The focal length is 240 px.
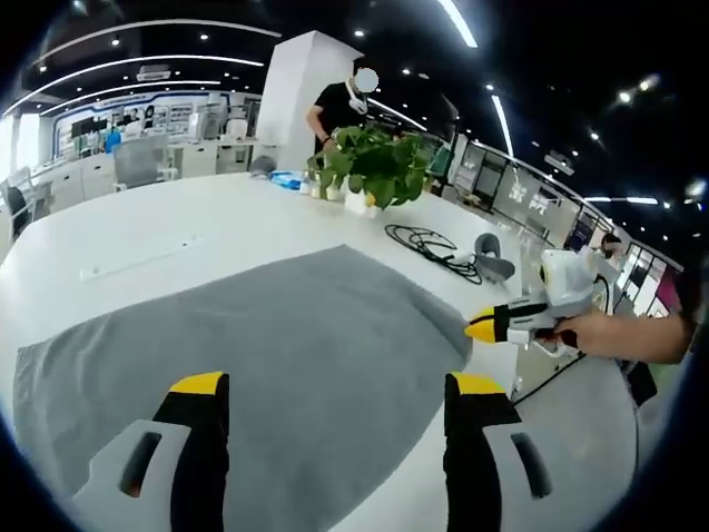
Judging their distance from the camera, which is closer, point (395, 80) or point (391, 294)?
point (391, 294)

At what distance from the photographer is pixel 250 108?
4.845 meters

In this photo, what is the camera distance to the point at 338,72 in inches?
104.26

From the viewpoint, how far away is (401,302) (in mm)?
402

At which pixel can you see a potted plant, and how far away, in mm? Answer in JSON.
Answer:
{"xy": [371, 166], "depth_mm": 621}

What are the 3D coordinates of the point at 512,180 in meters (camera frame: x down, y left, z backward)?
(-2.119, -3.941, -4.615)

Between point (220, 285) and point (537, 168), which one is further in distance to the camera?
point (537, 168)

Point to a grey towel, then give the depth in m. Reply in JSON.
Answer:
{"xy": [276, 344], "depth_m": 0.262}

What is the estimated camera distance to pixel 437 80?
3038 millimetres

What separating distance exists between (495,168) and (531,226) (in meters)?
1.687

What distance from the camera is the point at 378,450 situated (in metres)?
0.176

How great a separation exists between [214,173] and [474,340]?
277.6 centimetres

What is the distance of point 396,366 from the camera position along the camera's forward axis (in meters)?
0.277

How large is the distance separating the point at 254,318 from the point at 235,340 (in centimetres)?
4.4

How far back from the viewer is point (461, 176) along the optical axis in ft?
17.774

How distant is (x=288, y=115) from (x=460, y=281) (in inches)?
125.39

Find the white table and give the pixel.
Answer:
(143, 227)

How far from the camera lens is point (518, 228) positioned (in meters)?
4.748

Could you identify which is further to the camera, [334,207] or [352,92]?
[352,92]

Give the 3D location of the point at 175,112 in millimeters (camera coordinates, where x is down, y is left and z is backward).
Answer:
(-3904, 4459, -3657)
